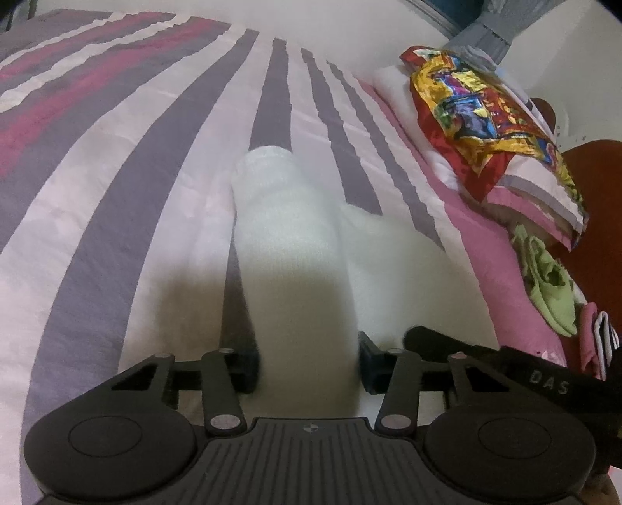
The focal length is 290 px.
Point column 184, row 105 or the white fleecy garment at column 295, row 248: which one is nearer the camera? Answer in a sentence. Pretty sure it's the white fleecy garment at column 295, row 248.
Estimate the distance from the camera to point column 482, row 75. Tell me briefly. About 0.527 m from the camera.
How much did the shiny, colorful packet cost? I can't tell its price from the photo.
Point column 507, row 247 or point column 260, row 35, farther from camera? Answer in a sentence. My answer is point column 260, row 35.
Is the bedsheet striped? Yes, the bedsheet has stripes.
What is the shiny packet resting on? The shiny packet is resting on a pillow at the head of the bed.
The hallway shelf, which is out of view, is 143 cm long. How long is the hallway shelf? The hallway shelf is 143 cm long.
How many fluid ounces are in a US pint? There are 16 US fluid ounces in a US pint.
